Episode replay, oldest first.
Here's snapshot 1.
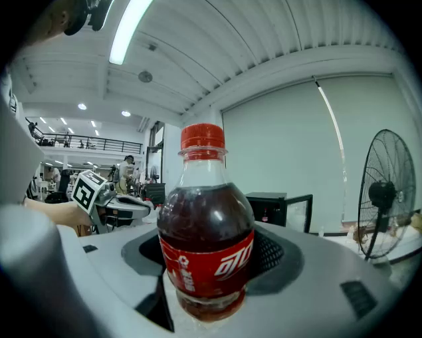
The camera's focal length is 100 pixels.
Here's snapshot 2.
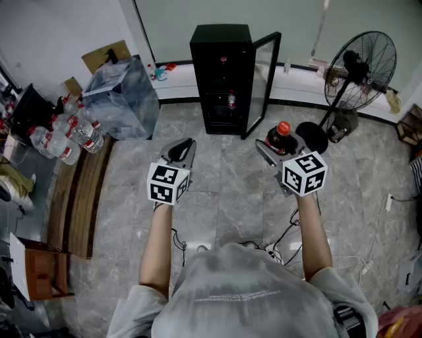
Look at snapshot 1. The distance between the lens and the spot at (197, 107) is 1.95 m.
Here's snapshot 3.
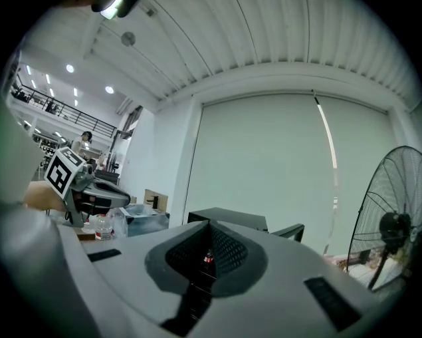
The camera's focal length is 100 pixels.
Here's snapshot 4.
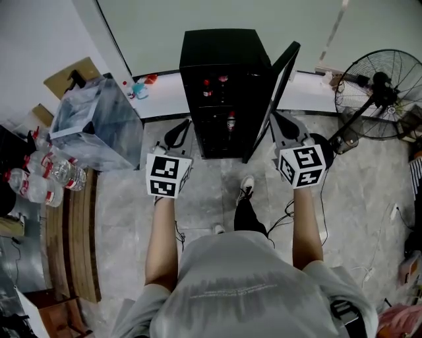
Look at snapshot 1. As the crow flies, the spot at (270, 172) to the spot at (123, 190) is 2.71 m.
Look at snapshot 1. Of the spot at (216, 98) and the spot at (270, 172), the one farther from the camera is the spot at (216, 98).
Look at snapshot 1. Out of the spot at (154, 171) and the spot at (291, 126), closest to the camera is the spot at (291, 126).
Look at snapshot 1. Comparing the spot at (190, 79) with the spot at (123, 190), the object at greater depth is the spot at (123, 190).
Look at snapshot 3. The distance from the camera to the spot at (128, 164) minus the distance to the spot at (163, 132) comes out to 0.43 m.
